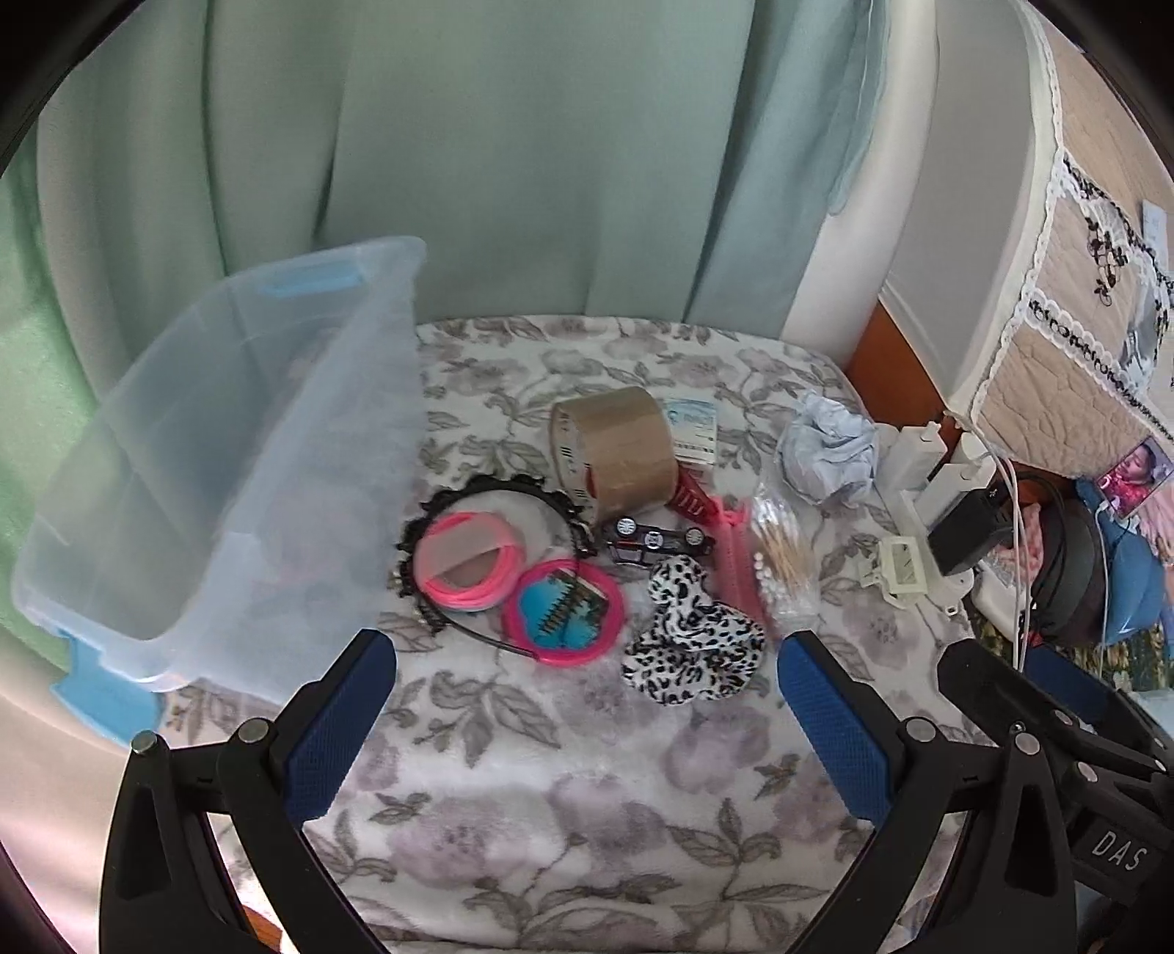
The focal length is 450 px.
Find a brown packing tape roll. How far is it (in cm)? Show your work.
Pixel: (609, 442)
Endpoints: (600, 394), (626, 512)
Span in pixels = √((626 − 600)² + (512 − 394)²) = 121 px
Physical span ≈ 7.5 cm
Distance from the camera = focal length × physical span ÷ span in pixels = 450 × 7.5 ÷ 121 = 27.9 cm
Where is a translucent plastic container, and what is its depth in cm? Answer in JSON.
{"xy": [254, 405], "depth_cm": 33.6}
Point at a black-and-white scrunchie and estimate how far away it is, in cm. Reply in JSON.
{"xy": [698, 647], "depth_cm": 22.3}
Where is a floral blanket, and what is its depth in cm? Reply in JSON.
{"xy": [515, 803], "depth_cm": 19.7}
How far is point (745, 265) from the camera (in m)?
0.399
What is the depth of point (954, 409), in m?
0.295
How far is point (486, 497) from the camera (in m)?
0.322
